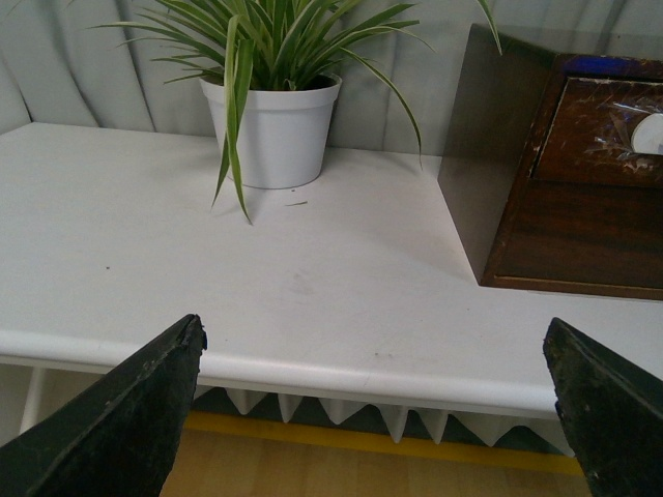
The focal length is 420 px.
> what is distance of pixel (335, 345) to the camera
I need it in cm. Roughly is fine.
Around 33 cm.
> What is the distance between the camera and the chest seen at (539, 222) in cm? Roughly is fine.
It's 36 cm away.
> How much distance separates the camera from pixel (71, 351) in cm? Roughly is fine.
Maybe 33 cm.
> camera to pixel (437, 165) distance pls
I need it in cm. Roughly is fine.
I'd say 67 cm.
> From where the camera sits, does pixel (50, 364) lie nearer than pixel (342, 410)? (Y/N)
Y
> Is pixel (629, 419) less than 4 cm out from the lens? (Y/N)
N
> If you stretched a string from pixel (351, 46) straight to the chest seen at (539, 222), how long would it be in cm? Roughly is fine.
Estimated: 39 cm.
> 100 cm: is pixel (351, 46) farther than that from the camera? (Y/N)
N
